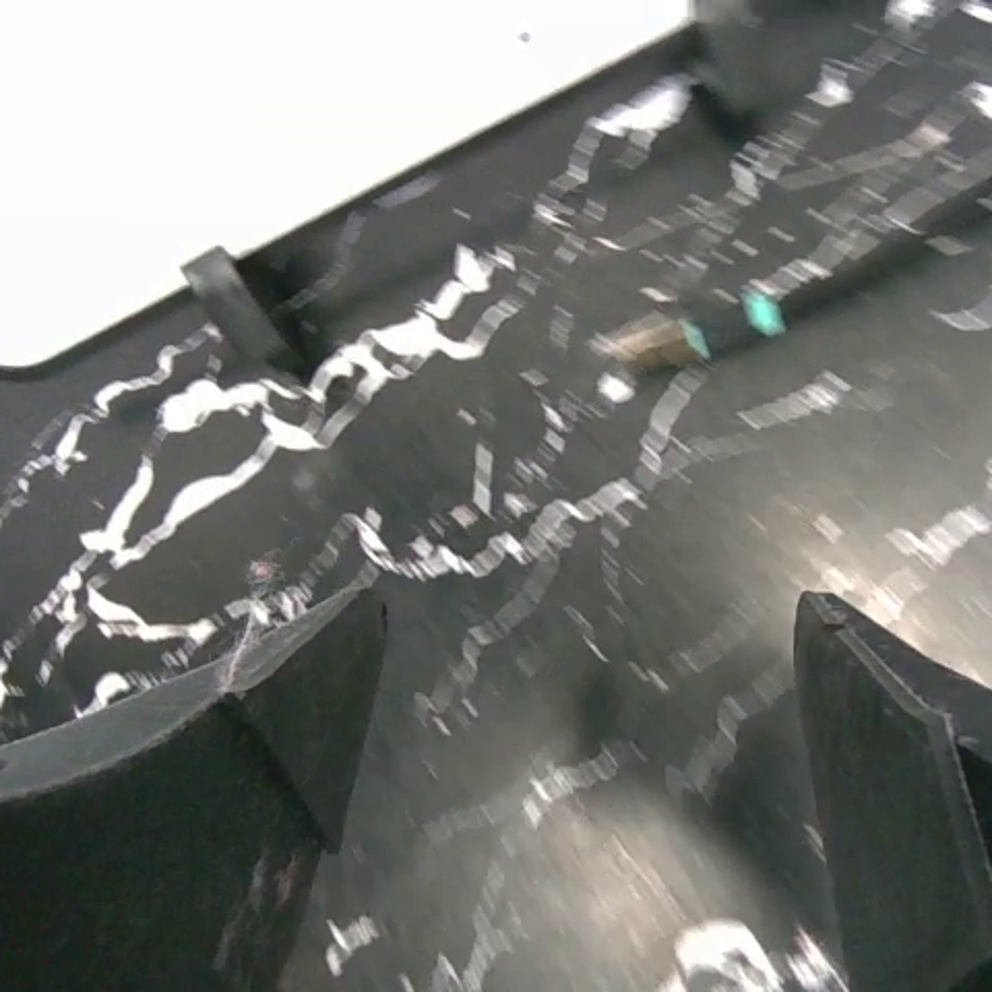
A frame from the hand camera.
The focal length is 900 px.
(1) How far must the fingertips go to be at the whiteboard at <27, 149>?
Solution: 18.8cm
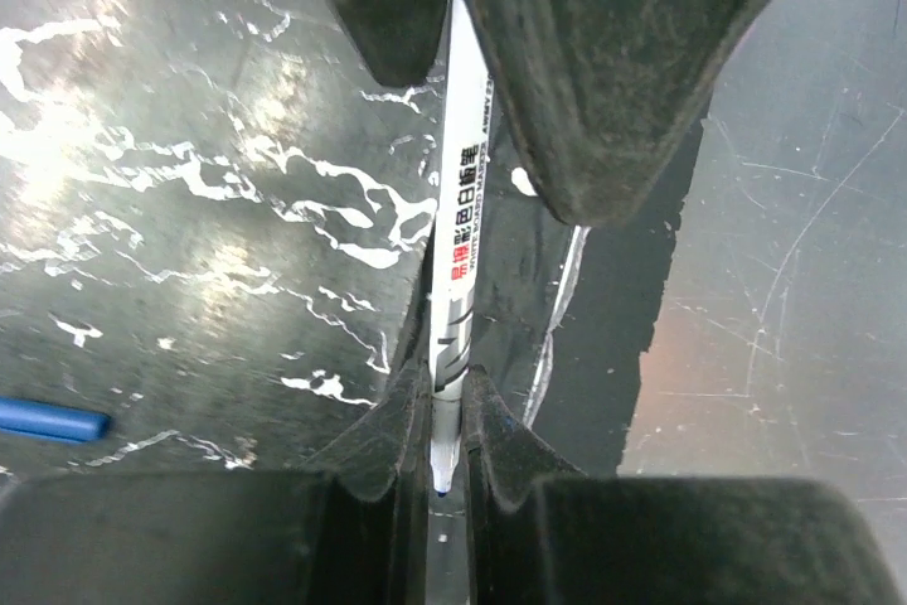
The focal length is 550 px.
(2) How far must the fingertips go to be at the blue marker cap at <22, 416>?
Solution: 18.6cm
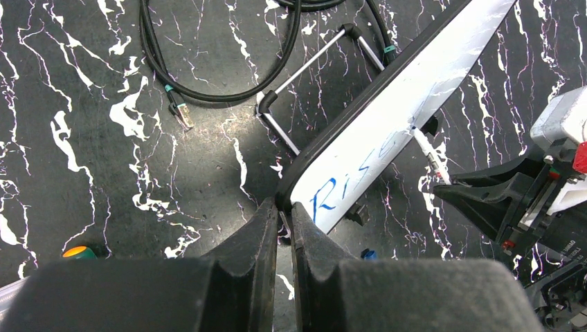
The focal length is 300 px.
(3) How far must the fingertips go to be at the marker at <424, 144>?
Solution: 20.8cm
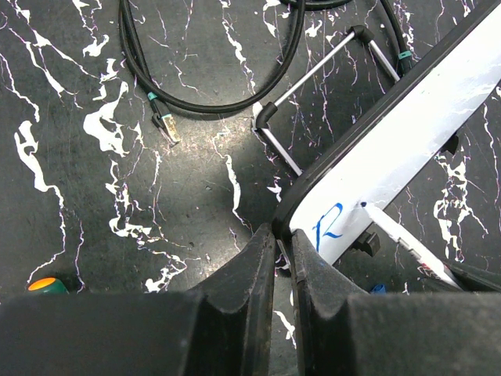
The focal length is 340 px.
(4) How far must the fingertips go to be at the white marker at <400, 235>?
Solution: 9.3cm
